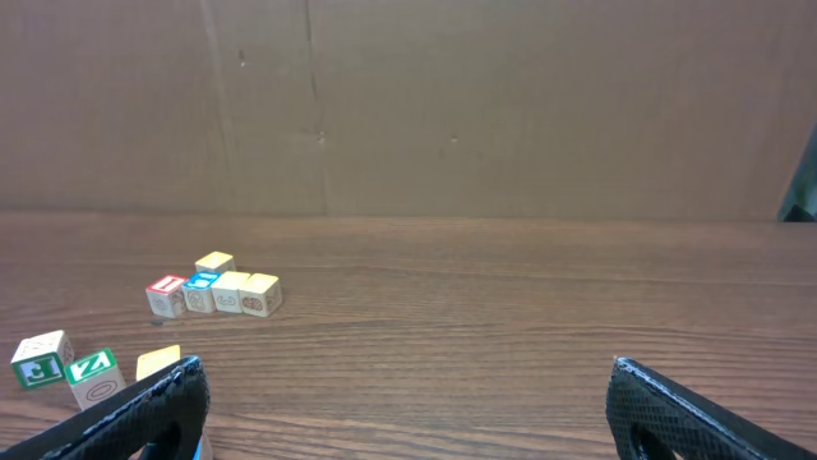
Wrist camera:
Input: Does the left side of the frame lie nearer to the teal-sided cube at x=44, y=355 than the right side does?
Output: yes
Input: If a robot asked for the leftmost of the teal-sided cube at x=44, y=355 and the pale yellow cube at x=217, y=262 picked the teal-sided cube at x=44, y=355, did it make a mistake?
Output: no
Input: With depth measured from the camera, does `depth(the whitish block at x=95, y=375) < depth(the pale yellow cube at x=217, y=262)` hold?
Output: yes
